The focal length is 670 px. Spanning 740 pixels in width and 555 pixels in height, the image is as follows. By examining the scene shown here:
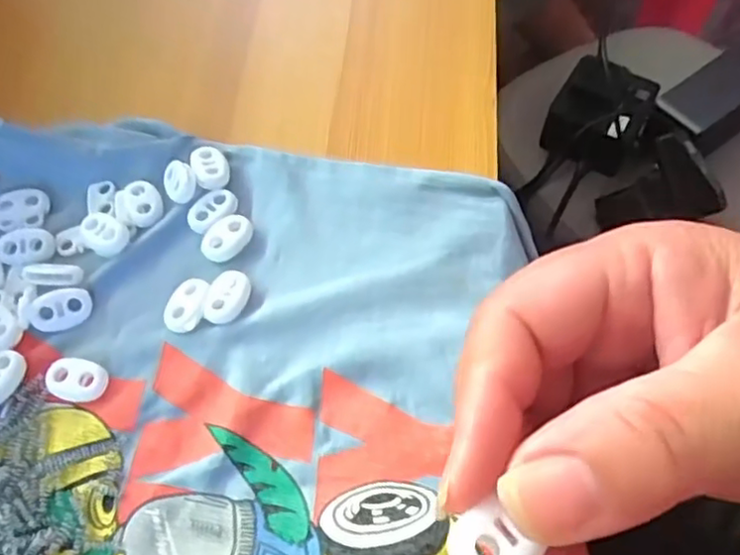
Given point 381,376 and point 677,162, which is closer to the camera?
point 381,376

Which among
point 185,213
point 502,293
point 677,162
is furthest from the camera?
point 677,162

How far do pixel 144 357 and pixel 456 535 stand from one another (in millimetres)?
159

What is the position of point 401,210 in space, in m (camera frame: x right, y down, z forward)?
(0.013, -0.027, 0.274)

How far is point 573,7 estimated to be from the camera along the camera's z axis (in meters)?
0.824

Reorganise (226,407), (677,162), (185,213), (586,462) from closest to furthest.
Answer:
(586,462), (226,407), (185,213), (677,162)

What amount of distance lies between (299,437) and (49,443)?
89 mm

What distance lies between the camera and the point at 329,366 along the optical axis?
24.1cm

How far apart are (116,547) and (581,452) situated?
16.3 centimetres

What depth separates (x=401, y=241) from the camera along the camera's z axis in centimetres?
26.8

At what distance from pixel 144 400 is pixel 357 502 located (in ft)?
0.280

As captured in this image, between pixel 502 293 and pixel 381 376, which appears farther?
pixel 381 376

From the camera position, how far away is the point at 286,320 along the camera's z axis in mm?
251

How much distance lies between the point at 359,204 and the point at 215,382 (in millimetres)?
93

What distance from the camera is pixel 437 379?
23.6cm

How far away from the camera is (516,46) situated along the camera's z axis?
2.824 ft

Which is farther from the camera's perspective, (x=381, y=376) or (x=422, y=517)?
(x=381, y=376)

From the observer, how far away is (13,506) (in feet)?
0.727

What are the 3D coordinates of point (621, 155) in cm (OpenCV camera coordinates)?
(21.6, -10.5, 57.5)

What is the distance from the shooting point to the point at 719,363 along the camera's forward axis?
0.125m

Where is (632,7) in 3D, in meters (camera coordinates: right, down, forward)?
(0.324, -0.334, 0.826)

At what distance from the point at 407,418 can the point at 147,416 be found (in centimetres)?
9.2

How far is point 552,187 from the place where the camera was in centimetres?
58.0
